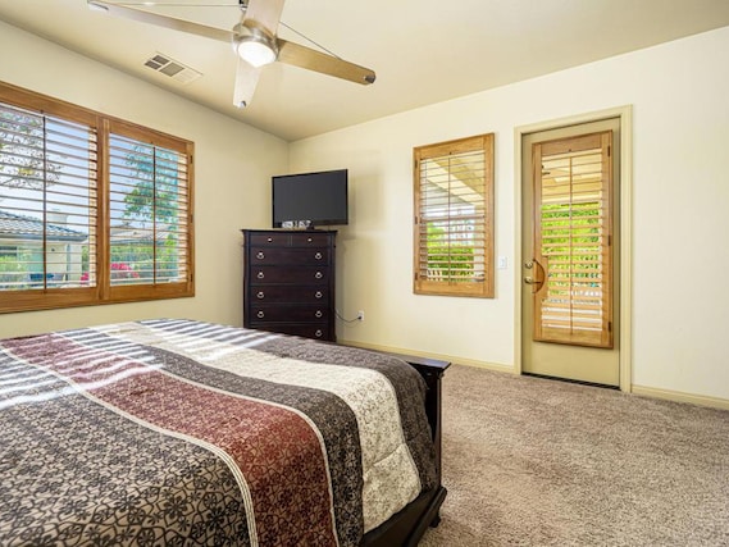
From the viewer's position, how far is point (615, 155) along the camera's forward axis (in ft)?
9.58

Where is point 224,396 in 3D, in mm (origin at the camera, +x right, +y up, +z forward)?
(-401, -353, 1032)

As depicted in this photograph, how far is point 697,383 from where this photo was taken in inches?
102

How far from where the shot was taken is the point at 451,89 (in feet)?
11.2

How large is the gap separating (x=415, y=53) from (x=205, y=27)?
5.44ft

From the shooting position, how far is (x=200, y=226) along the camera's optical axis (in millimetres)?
3751

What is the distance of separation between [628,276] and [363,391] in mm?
2721

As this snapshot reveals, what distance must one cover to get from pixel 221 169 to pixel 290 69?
4.74ft

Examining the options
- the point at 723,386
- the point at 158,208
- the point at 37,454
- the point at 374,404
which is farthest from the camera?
the point at 158,208

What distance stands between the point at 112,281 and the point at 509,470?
3280mm

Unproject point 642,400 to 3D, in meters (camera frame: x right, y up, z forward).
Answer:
(2.08, -0.95, 2.67)

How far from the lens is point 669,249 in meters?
2.69

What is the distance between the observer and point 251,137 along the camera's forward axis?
169 inches

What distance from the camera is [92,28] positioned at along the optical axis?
2527 mm

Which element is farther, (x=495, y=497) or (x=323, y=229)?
(x=323, y=229)

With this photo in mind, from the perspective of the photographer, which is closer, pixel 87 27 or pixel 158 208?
pixel 87 27

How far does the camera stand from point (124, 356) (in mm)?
1440

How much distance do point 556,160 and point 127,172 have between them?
378cm

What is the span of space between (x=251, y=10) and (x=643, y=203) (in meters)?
2.99

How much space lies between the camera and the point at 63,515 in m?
0.54

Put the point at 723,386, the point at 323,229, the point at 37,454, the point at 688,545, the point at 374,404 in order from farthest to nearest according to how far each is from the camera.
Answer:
the point at 323,229, the point at 723,386, the point at 688,545, the point at 374,404, the point at 37,454

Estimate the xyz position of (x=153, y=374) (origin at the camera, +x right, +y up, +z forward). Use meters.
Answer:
(-0.72, -0.34, 1.22)

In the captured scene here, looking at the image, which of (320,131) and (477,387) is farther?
(320,131)
